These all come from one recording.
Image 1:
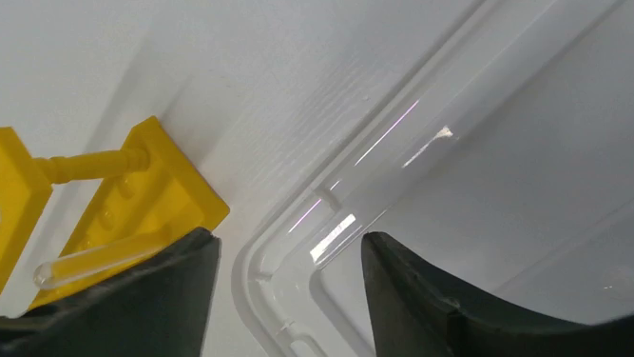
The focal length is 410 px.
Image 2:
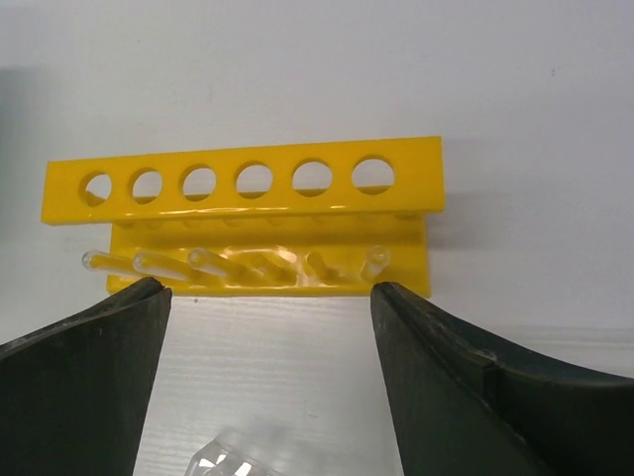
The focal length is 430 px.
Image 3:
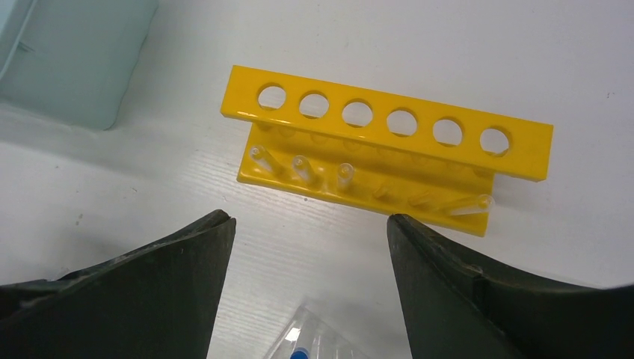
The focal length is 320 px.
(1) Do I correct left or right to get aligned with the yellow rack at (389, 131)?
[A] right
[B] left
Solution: A
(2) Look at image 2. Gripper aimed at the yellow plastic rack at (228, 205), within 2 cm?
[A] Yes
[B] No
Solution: B
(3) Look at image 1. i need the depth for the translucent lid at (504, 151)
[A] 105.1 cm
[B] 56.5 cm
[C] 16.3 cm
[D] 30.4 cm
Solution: C
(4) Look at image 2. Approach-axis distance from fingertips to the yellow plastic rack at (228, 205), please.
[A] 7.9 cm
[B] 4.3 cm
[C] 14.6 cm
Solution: A
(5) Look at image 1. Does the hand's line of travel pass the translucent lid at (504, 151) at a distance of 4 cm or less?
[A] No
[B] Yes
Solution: A
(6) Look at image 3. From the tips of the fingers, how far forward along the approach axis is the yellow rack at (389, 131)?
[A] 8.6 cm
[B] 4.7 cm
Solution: A
